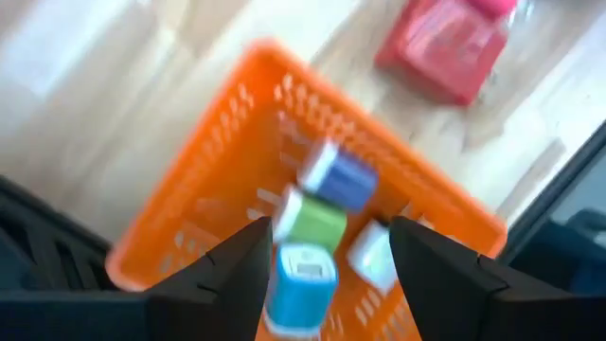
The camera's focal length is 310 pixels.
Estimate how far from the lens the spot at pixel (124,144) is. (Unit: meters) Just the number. 0.163
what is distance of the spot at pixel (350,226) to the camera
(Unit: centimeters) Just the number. 18.9
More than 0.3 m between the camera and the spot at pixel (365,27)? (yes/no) no
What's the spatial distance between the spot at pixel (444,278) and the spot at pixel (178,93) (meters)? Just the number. 0.152
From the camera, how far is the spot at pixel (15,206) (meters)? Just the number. 0.146
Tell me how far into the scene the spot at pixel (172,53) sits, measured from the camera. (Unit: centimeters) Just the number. 15.9
